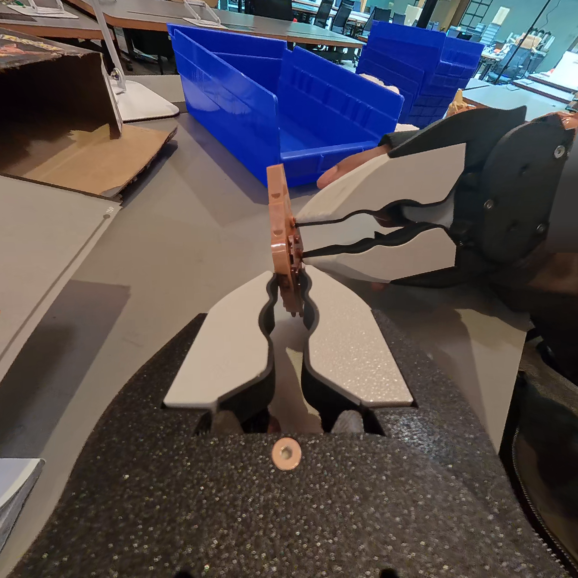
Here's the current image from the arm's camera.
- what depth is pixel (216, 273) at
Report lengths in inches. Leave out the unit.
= 8
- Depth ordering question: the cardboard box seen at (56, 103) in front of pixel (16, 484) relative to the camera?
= no
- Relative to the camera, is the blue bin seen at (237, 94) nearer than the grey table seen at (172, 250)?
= no
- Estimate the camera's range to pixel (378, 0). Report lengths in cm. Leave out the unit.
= 449
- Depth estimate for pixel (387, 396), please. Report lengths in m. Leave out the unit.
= 0.06
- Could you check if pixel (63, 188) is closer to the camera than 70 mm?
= no
